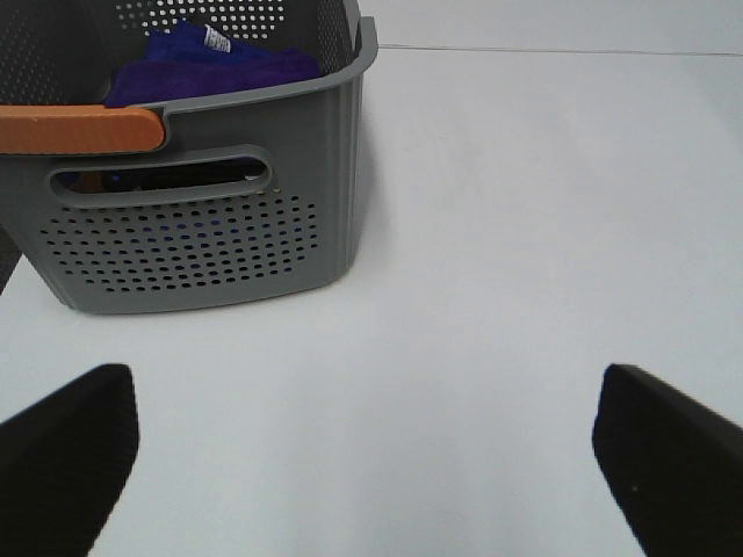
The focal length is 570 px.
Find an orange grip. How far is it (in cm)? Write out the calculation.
Pixel: (81, 129)
Edges: (81, 106), (82, 153)
Span in the image = √((82 - 81)² + (153 - 106)²) = 47 px
True span ≈ 2.3 cm
Distance = focal length · true span / span in the image = 570 · 2.3 / 47 = 27.9 cm
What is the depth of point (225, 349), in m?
0.406
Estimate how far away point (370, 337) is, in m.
0.414
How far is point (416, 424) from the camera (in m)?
0.372
